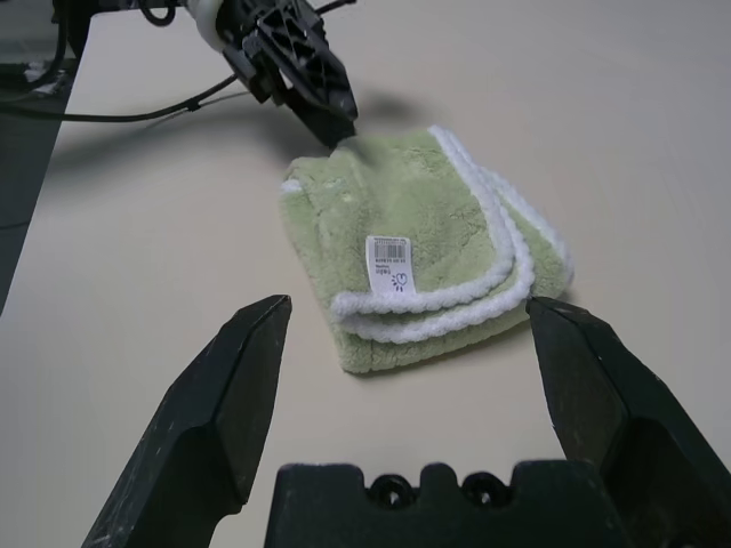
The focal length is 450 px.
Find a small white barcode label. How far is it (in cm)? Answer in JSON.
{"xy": [390, 266], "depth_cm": 23.0}
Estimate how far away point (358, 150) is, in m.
0.299
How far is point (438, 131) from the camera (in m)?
0.309
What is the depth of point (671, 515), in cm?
6.9
